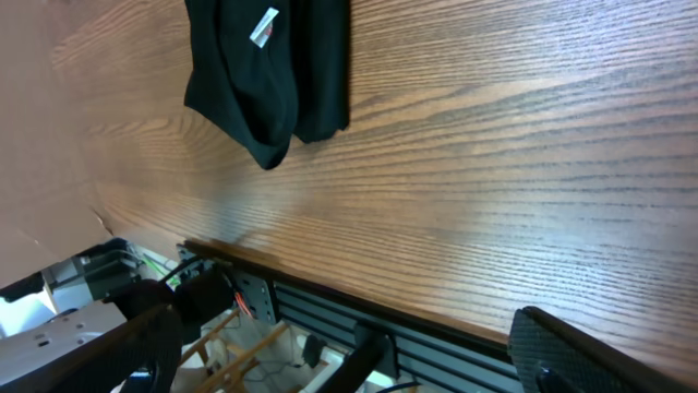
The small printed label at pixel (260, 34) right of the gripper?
No.
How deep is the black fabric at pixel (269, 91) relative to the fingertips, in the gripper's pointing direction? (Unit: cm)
27.9
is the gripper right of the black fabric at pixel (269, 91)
Yes.
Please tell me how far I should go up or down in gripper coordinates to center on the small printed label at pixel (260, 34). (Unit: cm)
up: 7.1
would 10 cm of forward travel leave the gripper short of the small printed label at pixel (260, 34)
Yes.
